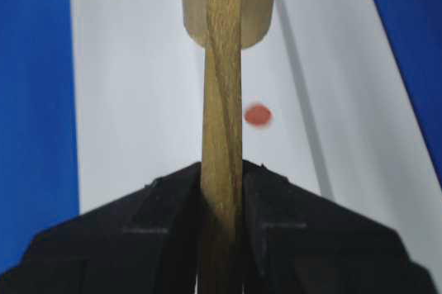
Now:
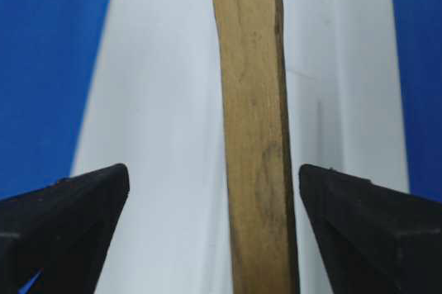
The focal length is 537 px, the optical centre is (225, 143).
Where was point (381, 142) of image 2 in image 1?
[357, 24]
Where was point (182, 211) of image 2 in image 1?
[180, 129]
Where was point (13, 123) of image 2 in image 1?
[23, 99]
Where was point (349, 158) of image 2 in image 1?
[327, 46]
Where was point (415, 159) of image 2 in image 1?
[396, 30]
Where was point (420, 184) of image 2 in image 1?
[406, 50]
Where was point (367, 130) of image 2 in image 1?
[340, 17]
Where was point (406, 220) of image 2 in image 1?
on the gripper
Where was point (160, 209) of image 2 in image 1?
[161, 132]
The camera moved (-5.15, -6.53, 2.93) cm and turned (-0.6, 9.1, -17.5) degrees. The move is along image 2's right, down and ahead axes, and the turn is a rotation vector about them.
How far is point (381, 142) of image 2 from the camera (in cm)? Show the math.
In image 1: (357, 24)
Lens distortion: small
With the camera's turn undone = (357, 24) rotated by (0.6, -9.1, 17.5) degrees = (300, 53)
Shift in y = 53 - 142 = -89 px
Pixels from centre = 53 - 143 = -90 px
Depth = (focal length * move down - pixels from centre * move ahead) / shift = (537 * (-6.53) - (-90) * 2.93) / (-89) = (-3506.61 - (-263.7)) / (-89) = -3242.91 / (-89) = 36.4 cm
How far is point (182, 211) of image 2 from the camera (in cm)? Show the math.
In image 1: (180, 129)
Lens distortion: small
With the camera's turn undone = (180, 129) rotated by (0.6, -9.1, 17.5) degrees = (101, 97)
Shift in y = 97 - 211 = -114 px
Pixels from centre = 97 - 143 = -46 px
Depth = (focal length * move down - pixels from centre * move ahead) / shift = (537 * (-6.53) - (-46) * 2.93) / (-114) = (-3506.61 - (-134.78)) / (-114) = -3371.83 / (-114) = 29.6 cm
